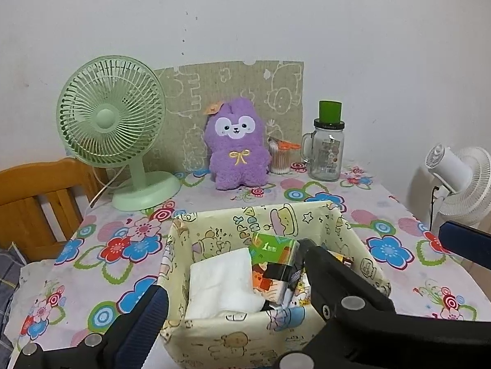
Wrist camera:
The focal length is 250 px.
Question: Imagine someone sliding the purple plush over to the green fan. Right or left, in the image? Return JSON.
Answer: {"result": "left"}

Question: When the purple plush is the comparison point, does the pale green cartoon-print fabric box at 236,340 sit closer to the camera or farther from it? Return JSON.
Answer: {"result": "closer"}

Question: which direction does the green fan need to be dragged to reach the pale green cartoon-print fabric box at 236,340, right or left? Return JSON.
Answer: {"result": "right"}

Question: To reach the green fan, which is stationary, would the pale green cartoon-print fabric box at 236,340 move closer to the camera or farther from the camera? Return JSON.
Answer: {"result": "farther"}

Question: Is the purple plush skinnier than 50mm? Return JSON.
Answer: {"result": false}

Question: To reach the green fan, does the white cloth at 220,281 need to go left or right, judging by the image? Return JSON.
Answer: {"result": "left"}

Question: Considering only the vertical axis of the image, is the purple plush down or up from the white cloth at 220,281? Return JSON.
Answer: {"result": "up"}

Question: When the white cloth at 220,281 is moved over to the purple plush, does it end up farther from the camera or closer to it? Return JSON.
Answer: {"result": "farther"}

